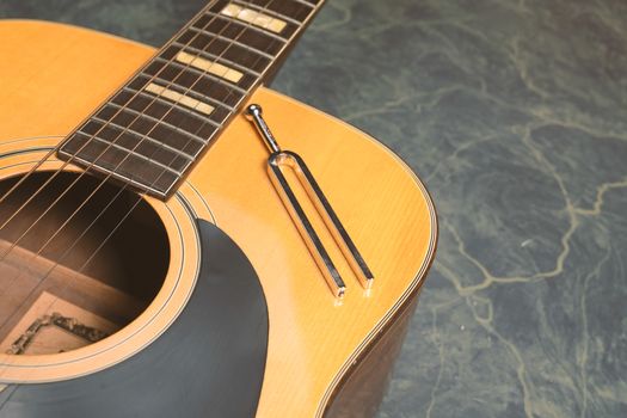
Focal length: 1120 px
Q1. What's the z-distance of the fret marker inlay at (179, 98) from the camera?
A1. Around 56.6 cm

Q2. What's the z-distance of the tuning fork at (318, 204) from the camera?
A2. Around 53.9 cm

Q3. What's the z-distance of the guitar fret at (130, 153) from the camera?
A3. Around 54.1 cm

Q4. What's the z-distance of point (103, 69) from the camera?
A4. Around 58.8 cm

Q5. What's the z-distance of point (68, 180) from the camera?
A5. Around 54.7 cm

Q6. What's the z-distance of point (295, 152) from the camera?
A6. Around 56.0 cm

